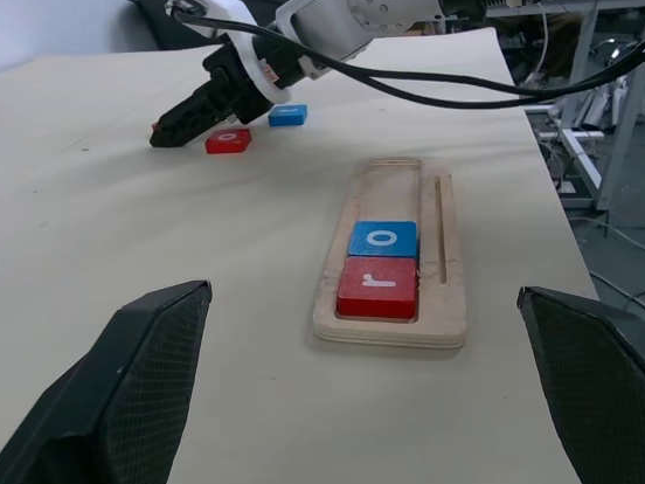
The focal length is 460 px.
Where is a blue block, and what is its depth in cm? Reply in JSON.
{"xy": [288, 115], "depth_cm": 37.8}
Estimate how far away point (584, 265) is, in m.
0.208
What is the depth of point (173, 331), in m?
0.078
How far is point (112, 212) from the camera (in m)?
0.293
